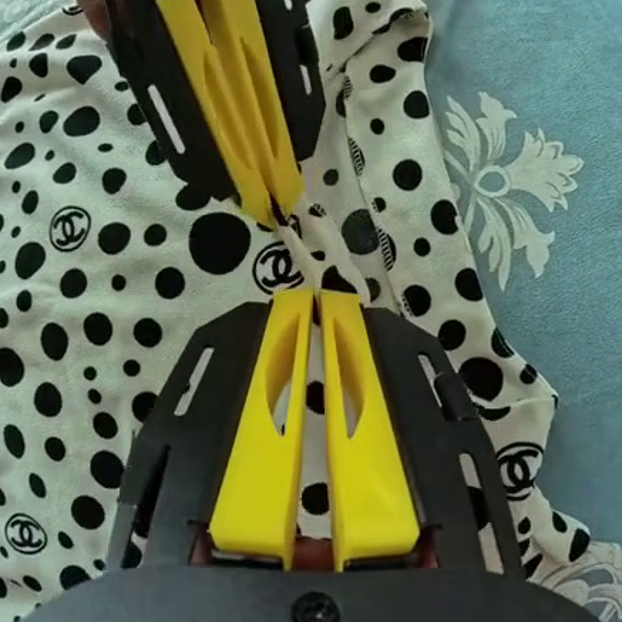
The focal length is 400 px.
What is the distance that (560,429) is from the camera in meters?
0.26

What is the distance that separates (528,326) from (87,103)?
1.376 feet

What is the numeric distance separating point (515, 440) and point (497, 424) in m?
0.02

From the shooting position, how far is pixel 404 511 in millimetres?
64

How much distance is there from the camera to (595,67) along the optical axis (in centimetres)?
27.6

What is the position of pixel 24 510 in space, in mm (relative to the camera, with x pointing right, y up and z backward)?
(-256, -179, -276)

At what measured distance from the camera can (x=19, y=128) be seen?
30.9cm

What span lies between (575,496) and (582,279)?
171 millimetres

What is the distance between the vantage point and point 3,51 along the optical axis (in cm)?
30.5

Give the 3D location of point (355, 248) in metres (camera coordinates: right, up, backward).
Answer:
(0.032, 0.045, -0.284)

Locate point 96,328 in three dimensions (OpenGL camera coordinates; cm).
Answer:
(-16.9, -1.4, -28.7)

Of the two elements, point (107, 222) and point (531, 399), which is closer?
point (531, 399)

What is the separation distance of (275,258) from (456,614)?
255 mm

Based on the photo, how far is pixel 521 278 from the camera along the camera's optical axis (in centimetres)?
27.3

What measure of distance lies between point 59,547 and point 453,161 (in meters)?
0.46

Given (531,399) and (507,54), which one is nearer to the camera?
(531,399)

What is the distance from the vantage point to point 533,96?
280 millimetres

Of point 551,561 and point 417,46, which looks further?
point 417,46

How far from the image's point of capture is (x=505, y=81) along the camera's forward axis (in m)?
0.28

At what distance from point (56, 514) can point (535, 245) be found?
0.45 m

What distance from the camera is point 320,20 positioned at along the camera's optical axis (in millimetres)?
264
